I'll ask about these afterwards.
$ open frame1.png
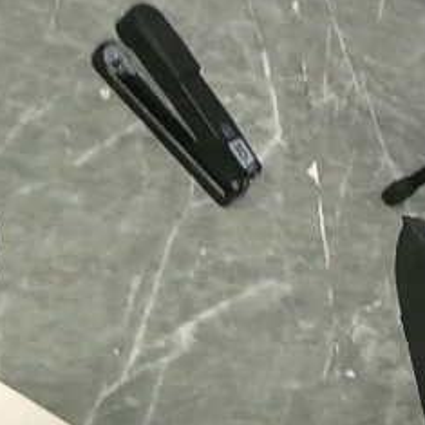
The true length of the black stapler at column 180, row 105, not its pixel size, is 142 mm.
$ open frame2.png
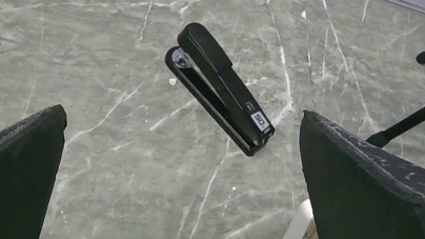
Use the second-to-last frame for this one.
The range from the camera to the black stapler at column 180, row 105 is 492 mm.
